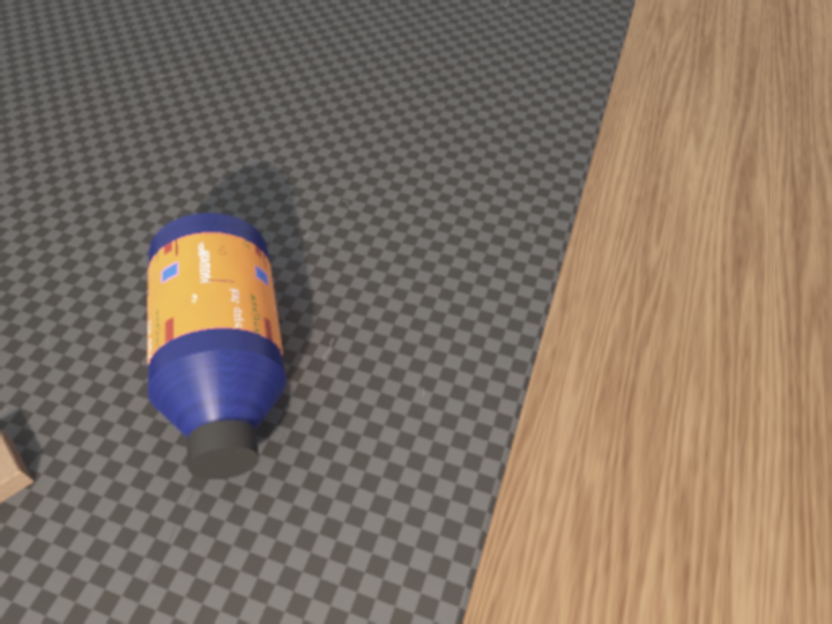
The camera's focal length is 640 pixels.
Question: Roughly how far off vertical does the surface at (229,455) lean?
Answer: 1°

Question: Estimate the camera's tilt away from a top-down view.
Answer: 37°

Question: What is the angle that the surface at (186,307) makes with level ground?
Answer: 11°

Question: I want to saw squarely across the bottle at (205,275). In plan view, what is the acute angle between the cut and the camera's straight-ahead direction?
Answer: 76°

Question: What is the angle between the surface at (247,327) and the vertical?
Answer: 50°

